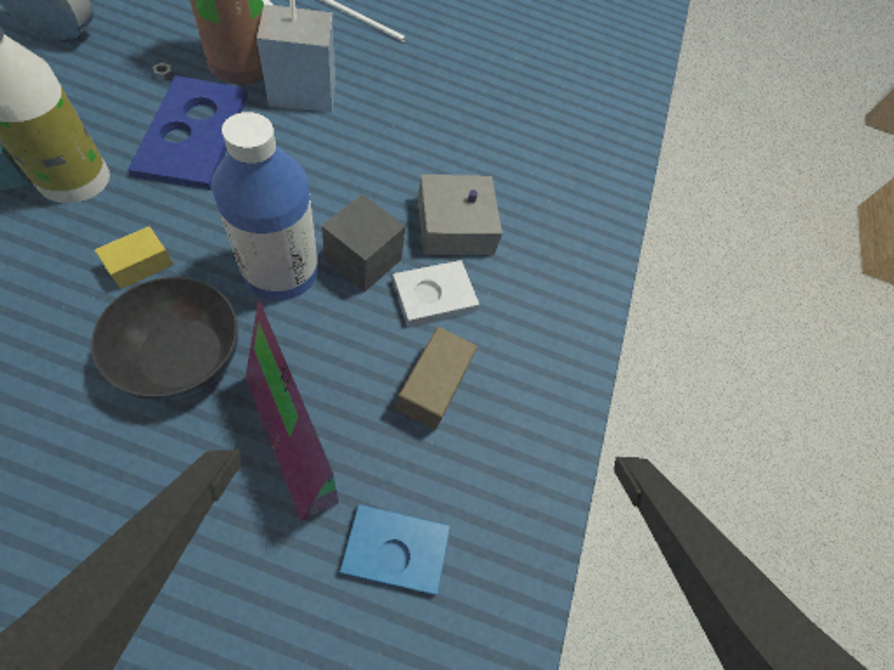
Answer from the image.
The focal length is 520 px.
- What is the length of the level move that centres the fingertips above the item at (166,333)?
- 22 cm
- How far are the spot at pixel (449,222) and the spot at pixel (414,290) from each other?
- 7 cm
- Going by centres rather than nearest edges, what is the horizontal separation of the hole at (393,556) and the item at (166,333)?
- 23 cm
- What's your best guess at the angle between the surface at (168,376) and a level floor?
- 0°
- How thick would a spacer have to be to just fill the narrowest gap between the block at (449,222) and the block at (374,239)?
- 2 cm
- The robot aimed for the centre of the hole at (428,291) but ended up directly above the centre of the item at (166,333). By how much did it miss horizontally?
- 20 cm
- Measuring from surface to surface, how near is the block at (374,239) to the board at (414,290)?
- 1 cm
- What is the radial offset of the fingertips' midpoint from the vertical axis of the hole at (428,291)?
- 21 cm
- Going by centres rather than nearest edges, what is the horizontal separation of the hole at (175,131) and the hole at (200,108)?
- 4 cm
